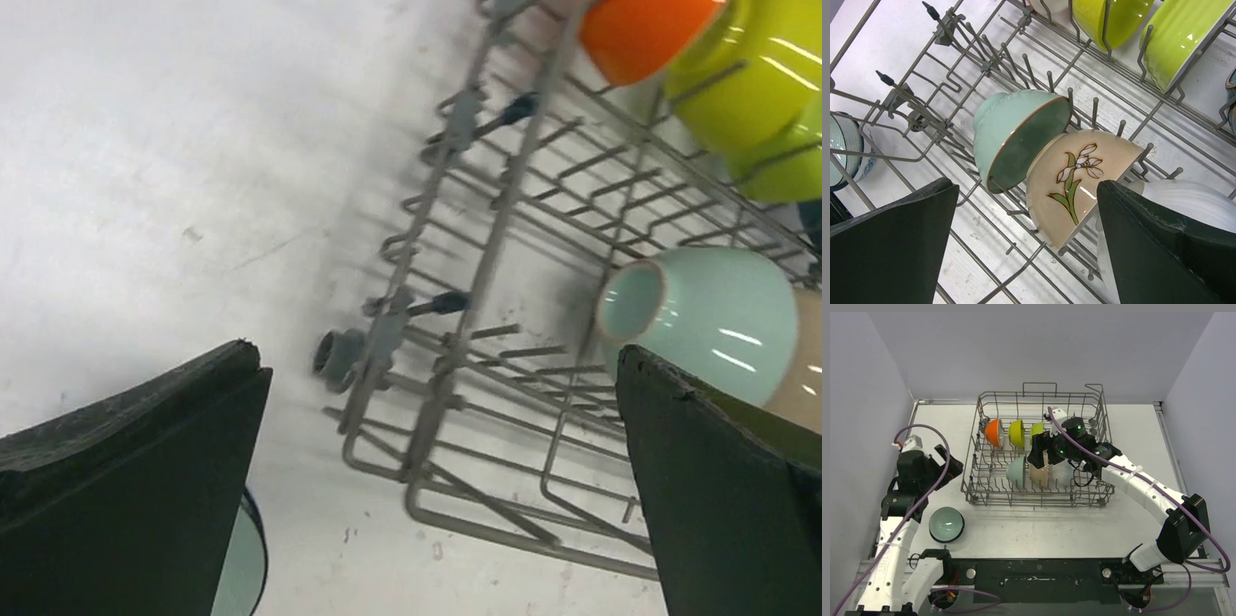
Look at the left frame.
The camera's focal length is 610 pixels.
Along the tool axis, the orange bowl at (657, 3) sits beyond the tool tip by twenty-two centimetres.
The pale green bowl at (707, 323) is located twenty-one centimetres from the end effector's fingertips.
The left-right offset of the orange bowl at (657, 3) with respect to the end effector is ten centimetres to the right.
